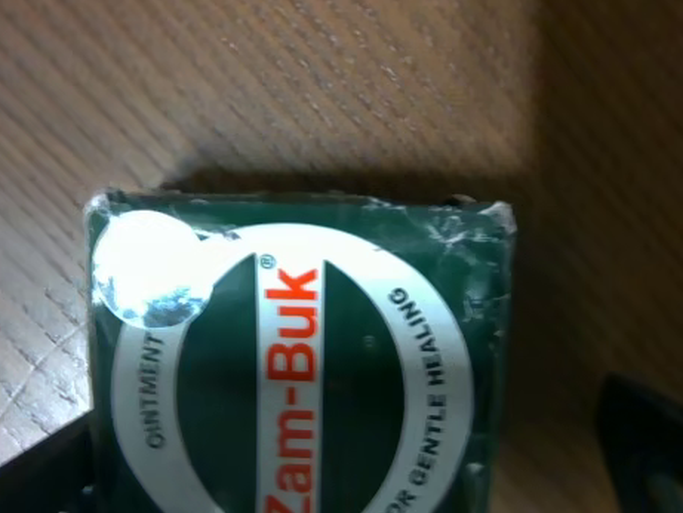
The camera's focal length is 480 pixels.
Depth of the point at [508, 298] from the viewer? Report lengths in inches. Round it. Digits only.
3
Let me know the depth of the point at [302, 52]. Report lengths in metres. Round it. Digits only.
0.09
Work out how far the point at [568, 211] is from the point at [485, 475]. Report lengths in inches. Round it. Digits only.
2
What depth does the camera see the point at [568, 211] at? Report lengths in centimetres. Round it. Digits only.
9
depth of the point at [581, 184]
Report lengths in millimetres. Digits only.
90
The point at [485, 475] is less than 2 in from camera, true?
No
